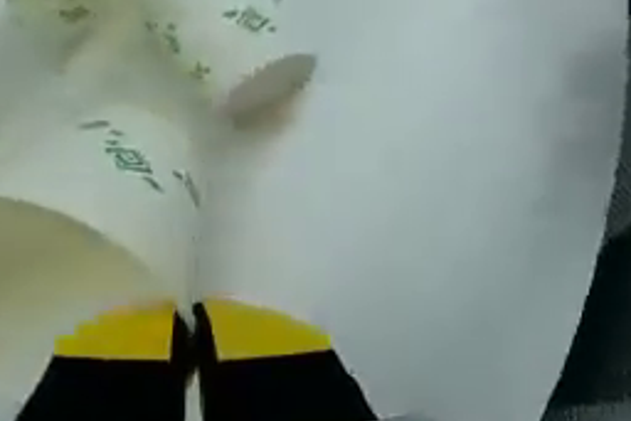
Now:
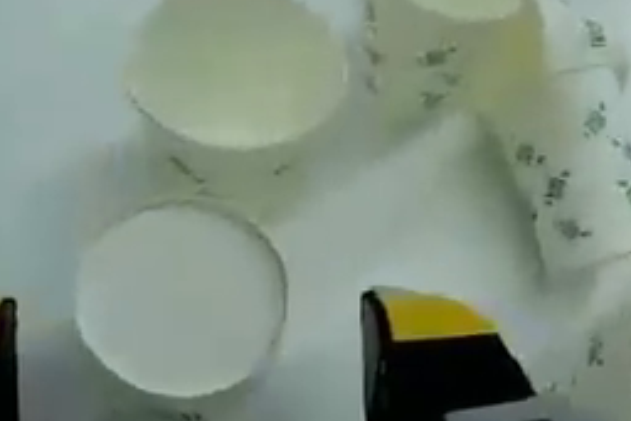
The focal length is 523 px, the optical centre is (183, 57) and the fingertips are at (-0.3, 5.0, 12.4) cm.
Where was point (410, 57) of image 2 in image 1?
out of view
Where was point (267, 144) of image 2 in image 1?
out of view
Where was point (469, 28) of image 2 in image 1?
out of view
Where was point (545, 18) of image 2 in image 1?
out of view
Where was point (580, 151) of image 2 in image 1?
[181, 2]
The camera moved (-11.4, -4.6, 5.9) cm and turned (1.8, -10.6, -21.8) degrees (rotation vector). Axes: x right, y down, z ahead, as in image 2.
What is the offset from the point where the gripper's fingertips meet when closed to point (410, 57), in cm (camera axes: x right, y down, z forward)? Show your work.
Same point in image 1: out of view, so can't triangulate
Estimated depth ≈ 20.7 cm
Right of the camera ≈ 9.6 cm
Down from the camera ≈ 0.0 cm
From the fingertips = (right, down, depth) − fingertips = (9.6, 0.0, 20.7) − (-0.3, 5.0, 12.4) = (9.9, -5.0, 8.3) cm
Would closing now pinch that exact spot? no
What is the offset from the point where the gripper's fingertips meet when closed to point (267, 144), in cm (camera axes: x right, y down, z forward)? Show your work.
Same point in image 1: out of view, so can't triangulate
Estimated depth ≈ 14.8 cm
Right of the camera = (x − centre x) × depth ÷ focal length = (267 − 183) × 14.8 ÷ 523 = 2.4 cm
Down from the camera = (y − centre y) × depth ÷ focal length = (144 − 57) × 14.8 ÷ 523 = 2.5 cm
From the fingertips = (right, down, depth) − fingertips = (2.4, 2.5, 14.8) − (-0.3, 5.0, 12.4) = (2.7, -2.5, 2.4) cm
Would closing now pinch that exact spot? no
